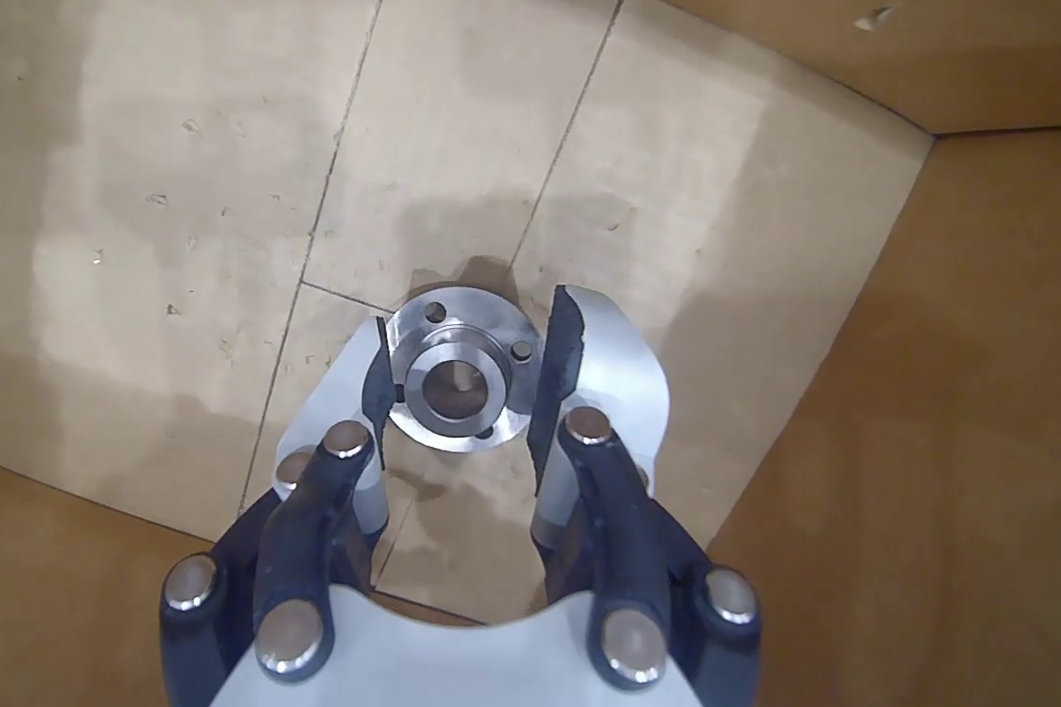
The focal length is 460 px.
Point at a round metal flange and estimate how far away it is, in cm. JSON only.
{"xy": [465, 351], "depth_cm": 12.6}
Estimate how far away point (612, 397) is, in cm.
8.8
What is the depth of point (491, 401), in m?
0.13
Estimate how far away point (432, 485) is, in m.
0.16
